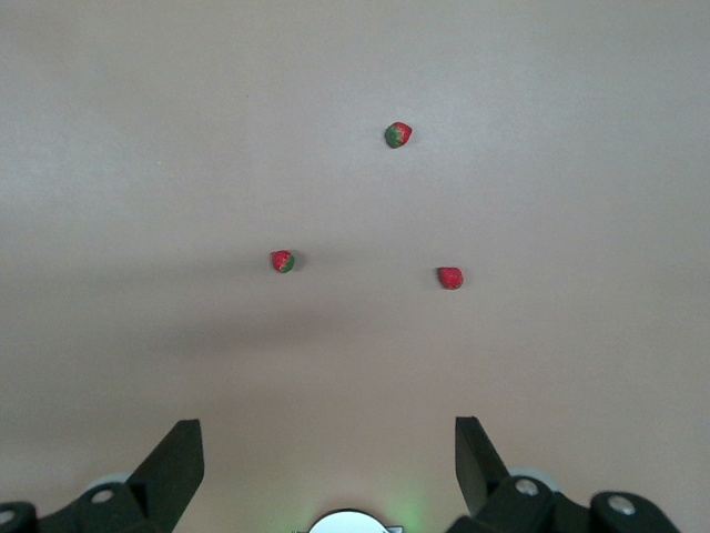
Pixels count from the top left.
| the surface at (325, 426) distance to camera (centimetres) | 69.2 |
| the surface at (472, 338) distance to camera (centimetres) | 65.9 |
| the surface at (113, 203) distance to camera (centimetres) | 62.2 |
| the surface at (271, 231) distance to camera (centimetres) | 62.9 |
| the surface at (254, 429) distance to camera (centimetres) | 69.4 |
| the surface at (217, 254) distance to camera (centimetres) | 63.7 |
